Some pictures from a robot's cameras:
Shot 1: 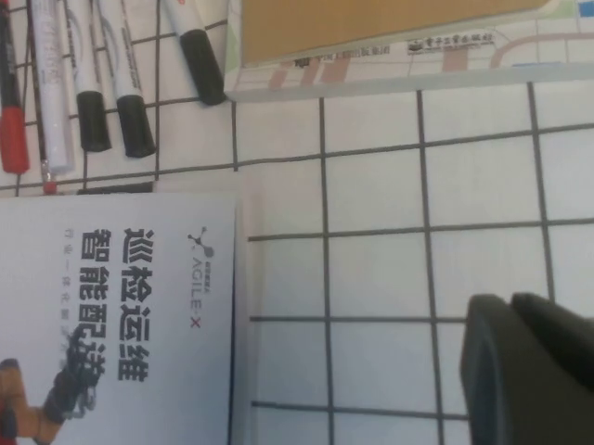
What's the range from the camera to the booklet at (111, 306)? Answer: 30.4 centimeters
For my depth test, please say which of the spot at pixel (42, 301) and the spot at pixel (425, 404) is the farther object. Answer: The spot at pixel (42, 301)
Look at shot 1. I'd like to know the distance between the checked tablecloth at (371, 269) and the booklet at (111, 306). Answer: 14.2 centimeters
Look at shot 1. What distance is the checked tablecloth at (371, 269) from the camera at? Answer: 26.6 centimeters
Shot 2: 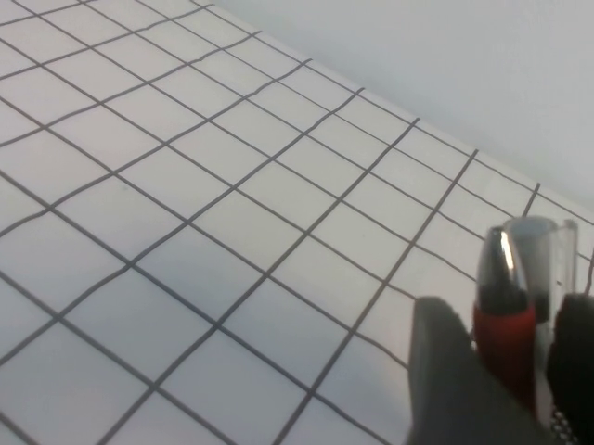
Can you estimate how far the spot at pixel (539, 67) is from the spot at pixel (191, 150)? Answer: 22.6 centimeters
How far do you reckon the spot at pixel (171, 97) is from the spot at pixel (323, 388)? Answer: 20.2 centimeters
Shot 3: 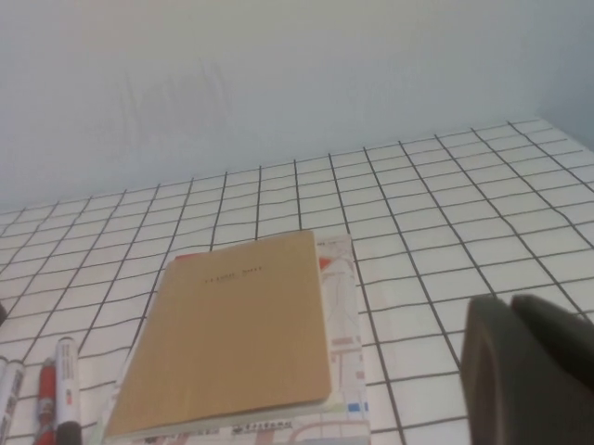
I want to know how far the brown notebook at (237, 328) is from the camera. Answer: 41.1 centimeters
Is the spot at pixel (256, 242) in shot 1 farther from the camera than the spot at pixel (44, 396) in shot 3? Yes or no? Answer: No
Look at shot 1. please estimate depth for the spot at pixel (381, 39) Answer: 26.0 centimeters
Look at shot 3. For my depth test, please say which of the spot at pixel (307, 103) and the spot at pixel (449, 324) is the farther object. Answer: The spot at pixel (307, 103)
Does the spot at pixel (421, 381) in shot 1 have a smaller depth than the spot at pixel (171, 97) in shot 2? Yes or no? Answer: Yes
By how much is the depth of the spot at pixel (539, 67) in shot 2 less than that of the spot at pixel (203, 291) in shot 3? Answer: 10.8 centimeters
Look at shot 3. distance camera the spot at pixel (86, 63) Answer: 69.6 centimeters
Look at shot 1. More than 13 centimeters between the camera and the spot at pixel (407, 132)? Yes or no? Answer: Yes
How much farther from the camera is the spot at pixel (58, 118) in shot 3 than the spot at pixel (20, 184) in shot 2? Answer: 47.6 centimeters
